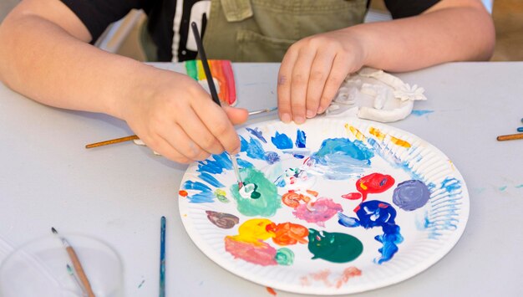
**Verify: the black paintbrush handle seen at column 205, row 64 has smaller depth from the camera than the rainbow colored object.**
yes

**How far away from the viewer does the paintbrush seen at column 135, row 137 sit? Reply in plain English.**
The z-distance from the camera to the paintbrush seen at column 135, row 137 is 73.2 centimetres.

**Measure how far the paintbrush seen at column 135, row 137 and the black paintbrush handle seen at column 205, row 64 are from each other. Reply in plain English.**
The black paintbrush handle seen at column 205, row 64 lies at a distance from the paintbrush seen at column 135, row 137 of about 9.7 centimetres.

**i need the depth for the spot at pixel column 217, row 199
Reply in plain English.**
Seen from the camera, the spot at pixel column 217, row 199 lies at a depth of 66.9 centimetres.

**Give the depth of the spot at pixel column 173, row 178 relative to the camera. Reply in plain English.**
The depth of the spot at pixel column 173, row 178 is 69.5 centimetres.

